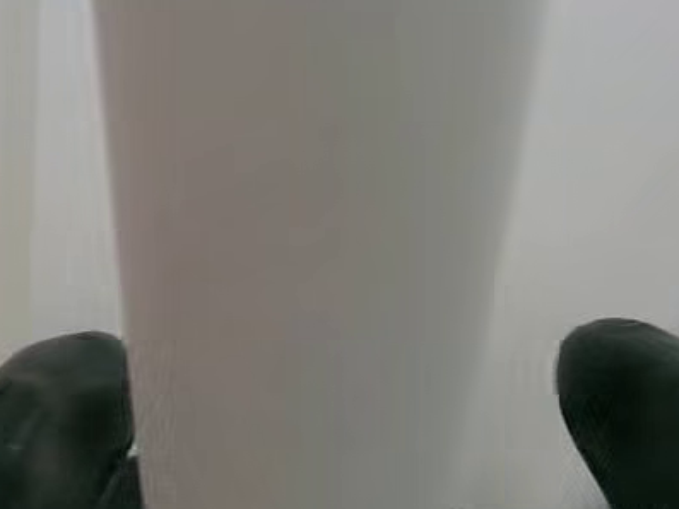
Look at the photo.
The image puts the point at (614, 332) at a depth of 94 millimeters.
Seen from the camera, the point at (14, 436) lies at a depth of 60 millimeters.
The point at (597, 472) lies at roughly 87 millimeters from the camera.
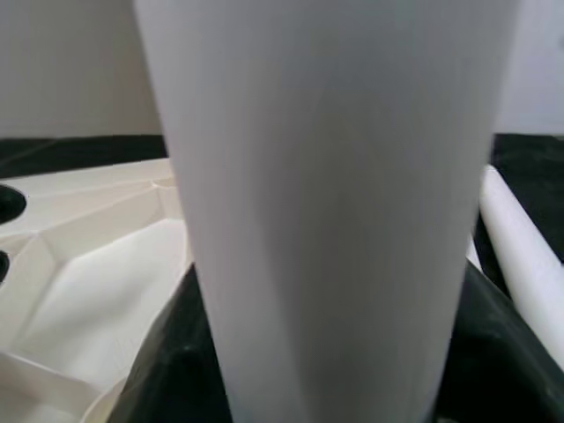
The image puts the point at (197, 161) at a depth of 49 millimeters.
Seen from the camera, the point at (233, 125) lies at a depth of 44 millimeters.
The point at (387, 276) lies at roughly 51 millimeters from the camera.
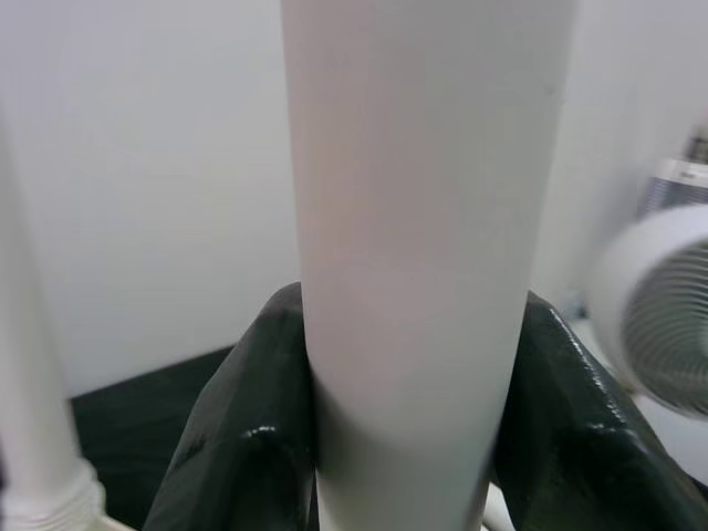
The image puts the point at (490, 402) at a depth of 64 millimeters.
Seen from the camera, the point at (617, 120) lies at a depth of 814 millimeters.
The point at (382, 249) lies at roughly 56 millimeters from the camera.
